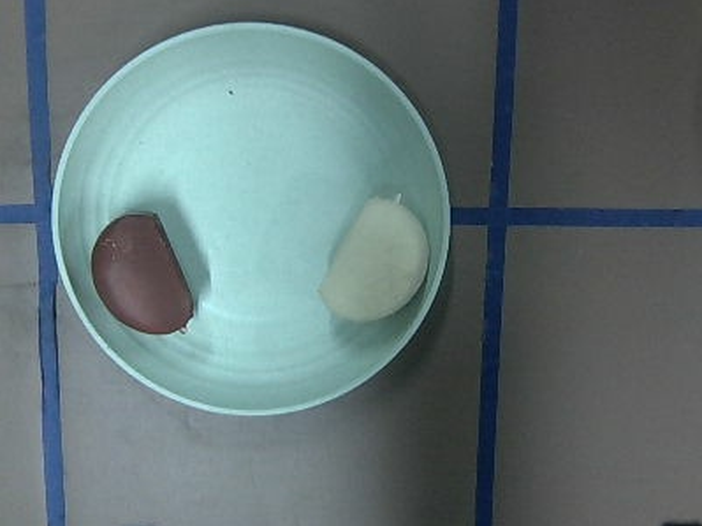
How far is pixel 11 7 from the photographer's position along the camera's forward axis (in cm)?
41.0

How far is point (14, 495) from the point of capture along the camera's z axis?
0.455 metres

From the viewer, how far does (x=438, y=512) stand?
47.1 cm

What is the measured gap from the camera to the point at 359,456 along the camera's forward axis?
462 mm

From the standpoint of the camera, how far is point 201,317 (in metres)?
0.439

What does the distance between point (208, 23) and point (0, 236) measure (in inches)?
6.20

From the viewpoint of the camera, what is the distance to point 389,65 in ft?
1.396

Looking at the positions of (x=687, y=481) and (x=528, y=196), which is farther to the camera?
(x=687, y=481)

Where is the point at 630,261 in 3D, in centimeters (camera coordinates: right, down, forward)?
(15.5, -0.1, 45.1)

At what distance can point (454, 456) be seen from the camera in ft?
1.528

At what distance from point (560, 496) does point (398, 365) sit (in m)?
0.124

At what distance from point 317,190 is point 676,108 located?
198 millimetres

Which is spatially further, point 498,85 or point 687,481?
point 687,481

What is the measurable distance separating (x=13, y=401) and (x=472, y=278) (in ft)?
0.856

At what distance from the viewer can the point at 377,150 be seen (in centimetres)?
42.8

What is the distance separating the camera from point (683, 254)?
452 millimetres

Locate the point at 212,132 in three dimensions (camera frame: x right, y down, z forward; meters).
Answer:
(-0.073, -0.068, 0.424)

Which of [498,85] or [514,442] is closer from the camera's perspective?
[498,85]

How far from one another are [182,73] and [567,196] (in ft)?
0.703

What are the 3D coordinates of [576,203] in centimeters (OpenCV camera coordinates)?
(12.3, -3.3, 44.4)

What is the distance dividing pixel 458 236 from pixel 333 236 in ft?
0.224
